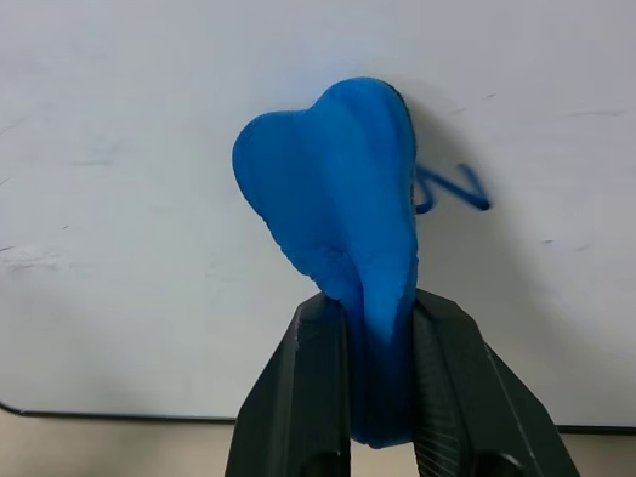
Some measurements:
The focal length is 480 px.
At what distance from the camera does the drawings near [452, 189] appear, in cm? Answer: Approx. 11.0 cm.
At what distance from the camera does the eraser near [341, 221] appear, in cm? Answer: Approx. 9.1 cm.
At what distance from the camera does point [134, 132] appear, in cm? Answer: Approx. 11.2 cm.
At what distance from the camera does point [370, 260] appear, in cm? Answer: Approx. 8.7 cm.
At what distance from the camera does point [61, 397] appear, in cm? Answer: Approx. 19.4 cm.
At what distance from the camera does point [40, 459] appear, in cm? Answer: Approx. 19.1 cm.
